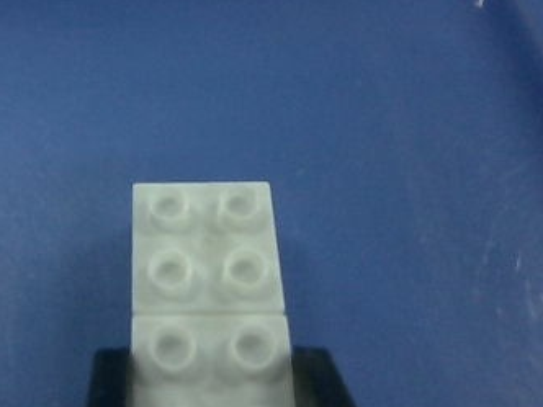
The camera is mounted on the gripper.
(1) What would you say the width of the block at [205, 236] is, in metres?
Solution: 0.031
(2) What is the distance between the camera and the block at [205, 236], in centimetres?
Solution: 16.5
